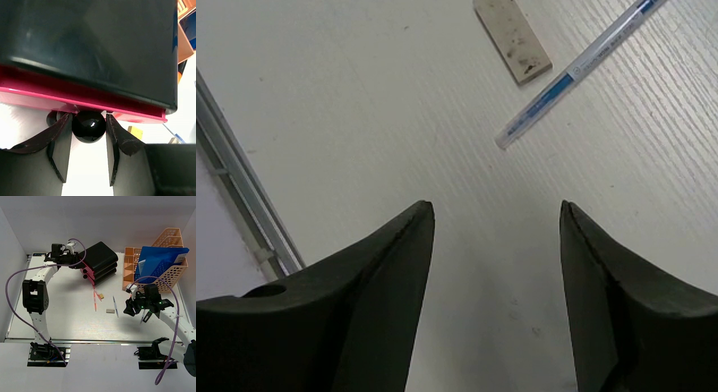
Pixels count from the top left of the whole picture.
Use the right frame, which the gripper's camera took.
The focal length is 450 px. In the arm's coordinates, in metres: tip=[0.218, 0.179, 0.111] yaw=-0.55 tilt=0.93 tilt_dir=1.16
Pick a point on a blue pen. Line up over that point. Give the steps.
Blue pen: at (605, 43)
Where the gripper would land: (535, 198)
Error right in the image ≈ 0.038 m
Error up in the image ≈ 0.083 m
Image right, in the arm's axes = (cos(yaw), sin(yaw)) = (cos(-0.55), sin(-0.55)) = (0.853, -0.523)
Image up, in the arm's axes = (-sin(yaw), cos(yaw)) = (0.523, 0.853)
Move = error right × image right + error up × image up = 0.038 × (0.853, -0.523) + 0.083 × (0.523, 0.853) = (0.076, 0.051) m
Goal = tip + move = (0.218, 0.179) + (0.076, 0.051) = (0.294, 0.230) m
Distance to move = √(0.076² + 0.051²) = 0.092 m
Already lined up (within 0.02 m)? 0.092 ≥ 0.02, so no
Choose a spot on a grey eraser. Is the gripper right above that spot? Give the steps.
Grey eraser: at (512, 48)
Where the gripper would land: (535, 198)
Error right in the image ≈ -0.011 m
Error up in the image ≈ 0.080 m
Image right, in the arm's axes = (cos(yaw), sin(yaw)) = (cos(-0.55), sin(-0.55)) = (0.853, -0.523)
Image up, in the arm's axes = (-sin(yaw), cos(yaw)) = (0.523, 0.853)
Move = error right × image right + error up × image up = -0.011 × (0.853, -0.523) + 0.080 × (0.523, 0.853) = (0.032, 0.074) m
Goal = tip + move = (0.218, 0.179) + (0.032, 0.074) = (0.250, 0.253) m
Distance to move = √(0.032² + 0.074²) = 0.081 m
Lined up (within 0.02 m)? 0.081 ≥ 0.02, so no
